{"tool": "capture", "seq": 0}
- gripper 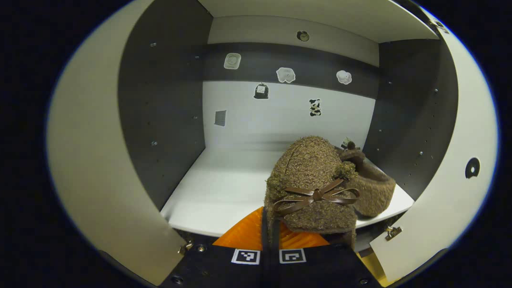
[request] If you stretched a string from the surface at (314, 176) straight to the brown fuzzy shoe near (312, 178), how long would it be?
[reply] 4 millimeters.
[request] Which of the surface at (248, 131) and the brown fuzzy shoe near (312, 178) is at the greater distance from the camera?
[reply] The surface at (248, 131).
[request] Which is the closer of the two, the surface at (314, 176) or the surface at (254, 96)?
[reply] The surface at (314, 176).
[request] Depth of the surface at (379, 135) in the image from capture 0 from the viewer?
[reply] 329 millimeters.
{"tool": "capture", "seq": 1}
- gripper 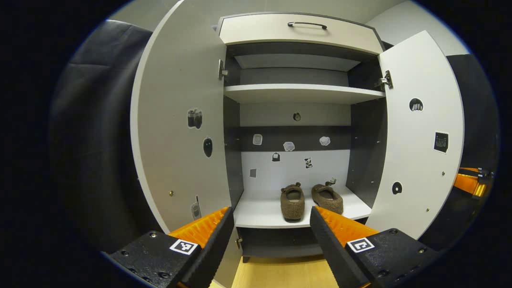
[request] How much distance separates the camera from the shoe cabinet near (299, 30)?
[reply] 284 millimeters.
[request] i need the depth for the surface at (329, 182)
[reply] 635 millimeters.
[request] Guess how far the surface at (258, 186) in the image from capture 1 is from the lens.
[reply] 686 millimeters.
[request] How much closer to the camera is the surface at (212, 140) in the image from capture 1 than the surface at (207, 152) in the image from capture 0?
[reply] 86 millimeters.
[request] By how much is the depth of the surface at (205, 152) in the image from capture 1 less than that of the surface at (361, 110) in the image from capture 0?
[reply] 88 millimeters.
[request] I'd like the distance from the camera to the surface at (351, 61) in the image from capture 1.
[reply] 389 millimeters.
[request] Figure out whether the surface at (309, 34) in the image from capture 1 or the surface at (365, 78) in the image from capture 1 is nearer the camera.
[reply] The surface at (309, 34) in the image from capture 1.
